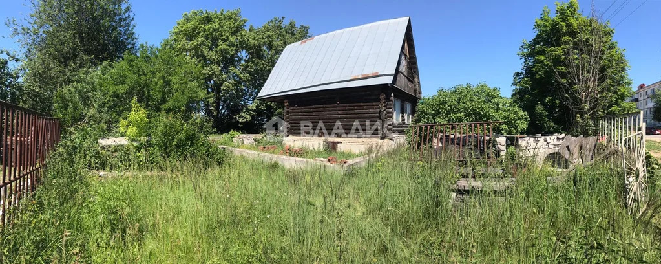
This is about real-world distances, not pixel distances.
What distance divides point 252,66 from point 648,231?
1111 inches

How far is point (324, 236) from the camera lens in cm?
287

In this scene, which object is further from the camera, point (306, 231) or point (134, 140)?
point (134, 140)

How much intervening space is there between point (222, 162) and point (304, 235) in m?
5.58

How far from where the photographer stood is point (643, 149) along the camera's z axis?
389 cm

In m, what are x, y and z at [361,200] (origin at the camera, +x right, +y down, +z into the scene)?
(0.40, 0.88, 3.89)

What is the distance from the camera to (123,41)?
89.8 feet

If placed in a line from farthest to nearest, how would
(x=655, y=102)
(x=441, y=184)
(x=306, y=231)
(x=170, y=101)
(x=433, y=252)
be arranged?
(x=655, y=102)
(x=170, y=101)
(x=441, y=184)
(x=306, y=231)
(x=433, y=252)

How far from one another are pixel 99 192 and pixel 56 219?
0.66 m

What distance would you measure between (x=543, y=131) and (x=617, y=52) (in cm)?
535

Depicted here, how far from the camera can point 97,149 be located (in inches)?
303

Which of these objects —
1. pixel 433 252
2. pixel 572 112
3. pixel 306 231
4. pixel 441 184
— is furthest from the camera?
pixel 572 112

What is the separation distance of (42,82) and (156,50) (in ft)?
32.5

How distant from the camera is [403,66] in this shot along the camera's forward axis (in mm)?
15758

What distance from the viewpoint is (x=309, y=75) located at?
1628 centimetres

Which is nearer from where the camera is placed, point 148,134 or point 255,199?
point 255,199

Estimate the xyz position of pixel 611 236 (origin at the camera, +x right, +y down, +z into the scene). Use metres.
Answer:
(2.41, 0.89, 2.60)

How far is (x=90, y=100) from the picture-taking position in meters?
20.7

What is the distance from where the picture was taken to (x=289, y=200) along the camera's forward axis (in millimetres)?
3715

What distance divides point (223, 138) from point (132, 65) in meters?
7.26

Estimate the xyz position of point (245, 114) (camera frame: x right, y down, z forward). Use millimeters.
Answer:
(-7820, -1629, 27781)

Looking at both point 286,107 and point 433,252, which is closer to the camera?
point 433,252

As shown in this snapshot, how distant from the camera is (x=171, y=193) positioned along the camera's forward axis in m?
4.42
